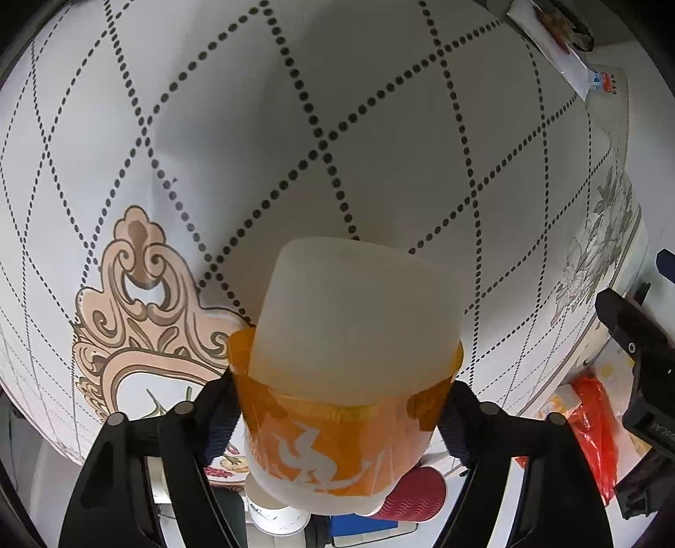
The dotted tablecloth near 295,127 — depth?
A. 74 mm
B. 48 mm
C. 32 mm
A
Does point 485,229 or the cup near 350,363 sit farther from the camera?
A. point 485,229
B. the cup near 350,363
A
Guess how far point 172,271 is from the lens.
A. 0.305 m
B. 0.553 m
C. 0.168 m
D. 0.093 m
D
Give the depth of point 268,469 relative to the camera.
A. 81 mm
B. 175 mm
A
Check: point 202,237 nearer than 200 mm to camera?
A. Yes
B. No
A
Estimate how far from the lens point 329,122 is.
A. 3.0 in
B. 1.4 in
A
